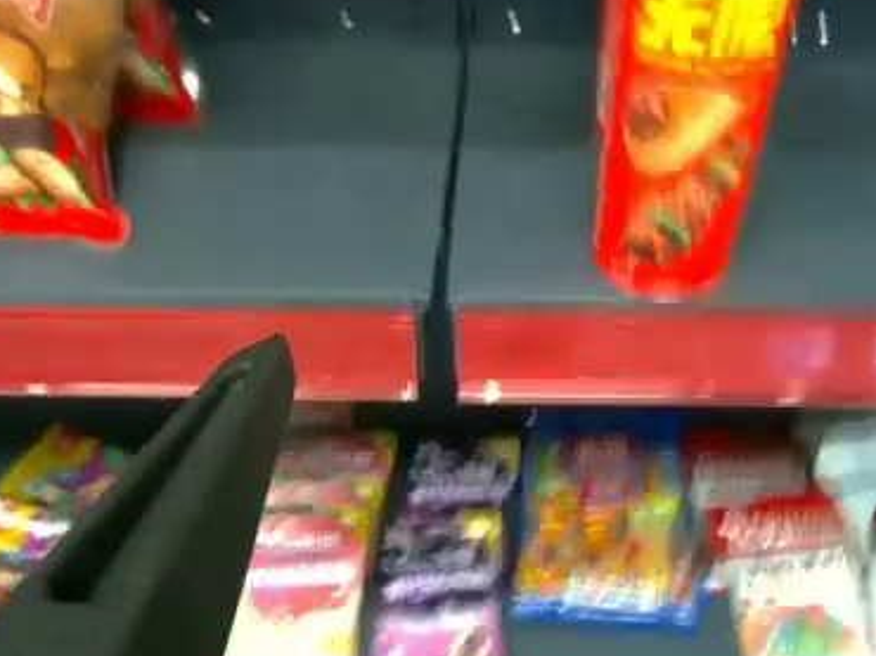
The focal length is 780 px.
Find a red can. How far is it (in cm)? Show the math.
Location: (690, 117)
Edges: (600, 120), (765, 133)
Apparent size = sqrt((765 - 600)^2 + (133 - 120)^2) = 166 px
True size ≈ 6.6 cm
Distance = focal length * true size / apparent size = 780 * 6.6 / 166 = 31.0 cm
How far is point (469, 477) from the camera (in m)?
0.78
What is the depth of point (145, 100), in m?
0.46
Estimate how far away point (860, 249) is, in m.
0.38
